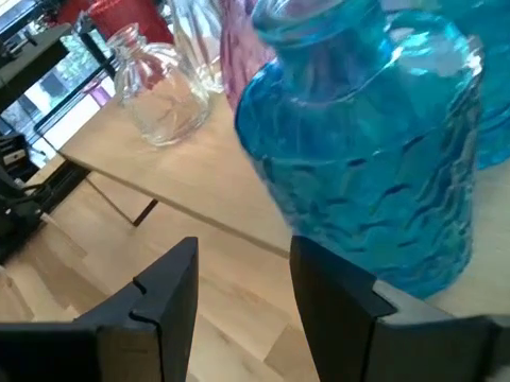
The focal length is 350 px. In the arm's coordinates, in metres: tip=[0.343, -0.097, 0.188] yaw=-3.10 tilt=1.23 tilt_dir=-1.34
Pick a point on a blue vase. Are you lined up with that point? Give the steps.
Blue vase: at (357, 117)
Going straight down, the gripper lands at: (300, 318)
Gap right in the picture ≈ 0.042 m
Gap up in the picture ≈ 0.007 m
Picture right, in the arm's axes = (cos(yaw), sin(yaw)) = (cos(-3.10), sin(-3.10)) = (-0.999, -0.042)
Picture up, in the arm's axes = (-sin(yaw), cos(yaw)) = (0.042, -0.999)
Move = gap right · picture right + gap up · picture up = 0.042 · (-0.999, -0.042) + 0.007 · (0.042, -0.999) = (-0.042, -0.009) m
New position = tip + move = (0.343, -0.097) + (-0.042, -0.009) = (0.301, -0.106) m
Length of the move = √((-0.042)² + (-0.009)²) = 0.043 m
Lined up (within 0.02 m)? 0.043 ≥ 0.02, so no
